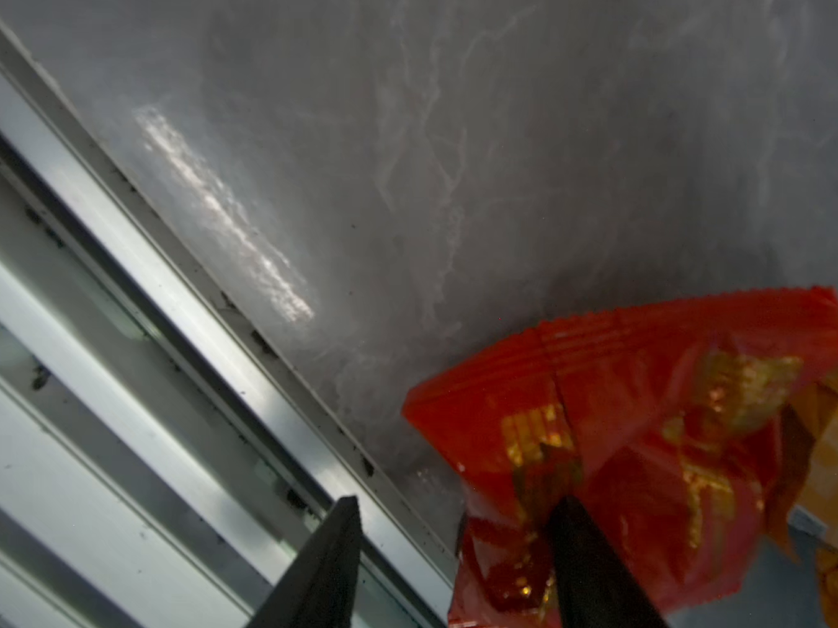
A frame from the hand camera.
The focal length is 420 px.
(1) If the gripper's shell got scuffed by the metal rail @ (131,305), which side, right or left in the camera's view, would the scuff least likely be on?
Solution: right
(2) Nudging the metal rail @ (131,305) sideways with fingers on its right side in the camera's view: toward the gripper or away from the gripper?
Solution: away from the gripper
